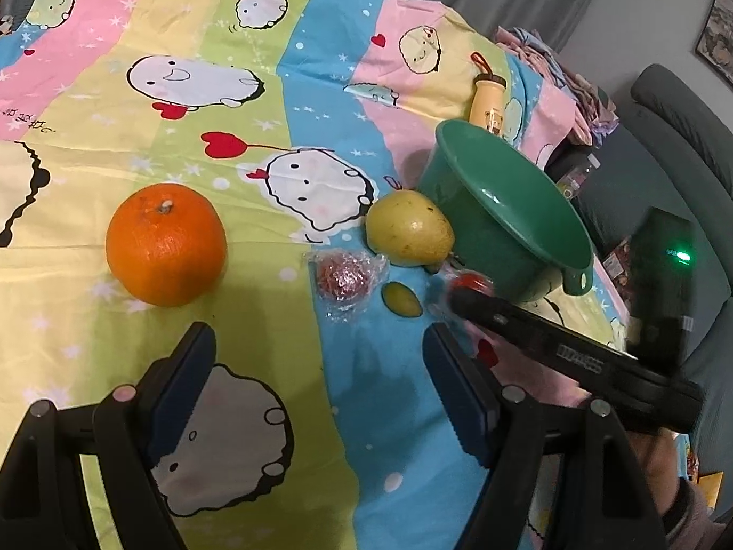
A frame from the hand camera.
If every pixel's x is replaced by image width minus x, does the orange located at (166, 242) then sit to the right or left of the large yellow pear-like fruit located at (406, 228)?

right

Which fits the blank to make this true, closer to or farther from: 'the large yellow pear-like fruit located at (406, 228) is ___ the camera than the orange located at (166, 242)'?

farther from

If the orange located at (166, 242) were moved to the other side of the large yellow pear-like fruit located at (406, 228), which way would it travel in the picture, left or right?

right

